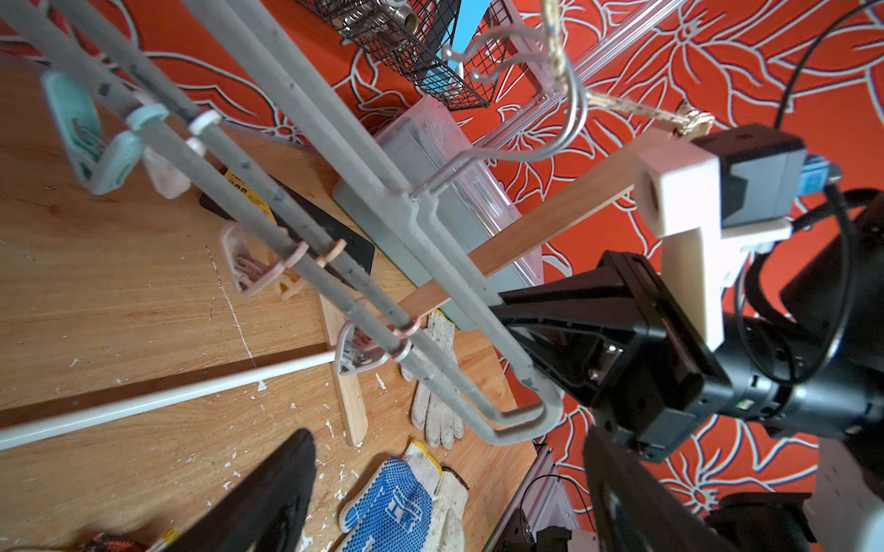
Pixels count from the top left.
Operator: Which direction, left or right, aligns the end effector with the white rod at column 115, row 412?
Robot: left
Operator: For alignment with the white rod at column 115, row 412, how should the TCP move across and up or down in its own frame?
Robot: left by 27.9 cm, down by 13.2 cm
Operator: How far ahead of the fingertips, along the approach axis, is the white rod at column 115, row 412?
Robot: around 11.8 cm
